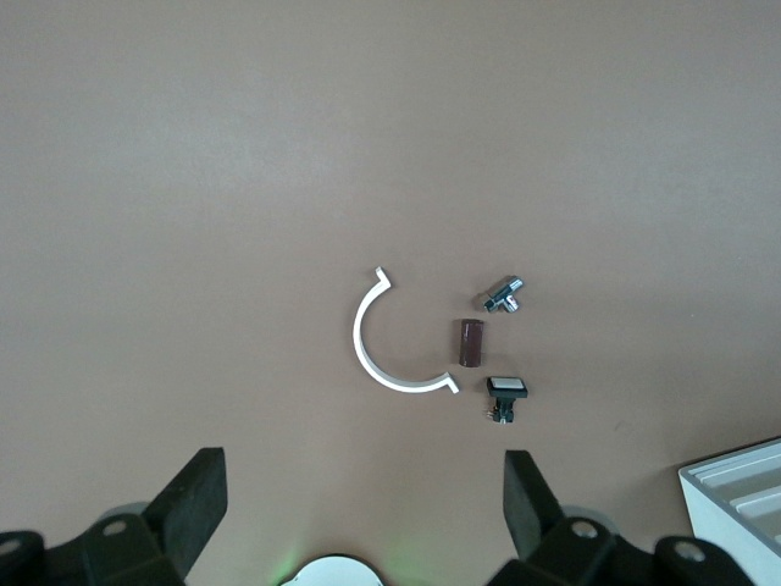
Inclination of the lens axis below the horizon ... 80°
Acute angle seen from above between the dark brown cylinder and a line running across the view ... 90°
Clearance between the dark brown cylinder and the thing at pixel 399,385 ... 21 mm
